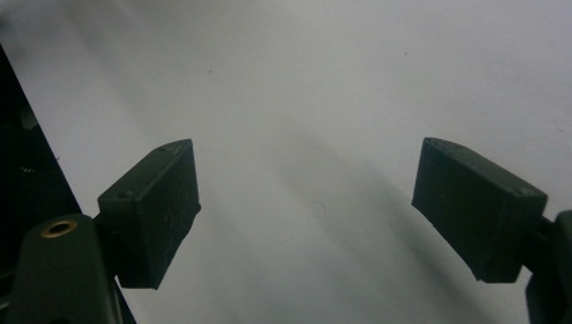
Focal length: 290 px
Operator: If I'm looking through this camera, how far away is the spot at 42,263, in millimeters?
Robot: 56 millimeters
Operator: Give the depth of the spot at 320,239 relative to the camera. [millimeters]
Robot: 129 millimeters
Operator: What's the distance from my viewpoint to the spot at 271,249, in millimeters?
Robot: 133 millimeters
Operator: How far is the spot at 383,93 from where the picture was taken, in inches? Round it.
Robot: 6 inches
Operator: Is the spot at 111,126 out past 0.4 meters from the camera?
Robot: nope
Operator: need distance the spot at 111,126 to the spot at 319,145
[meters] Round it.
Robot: 0.14 meters
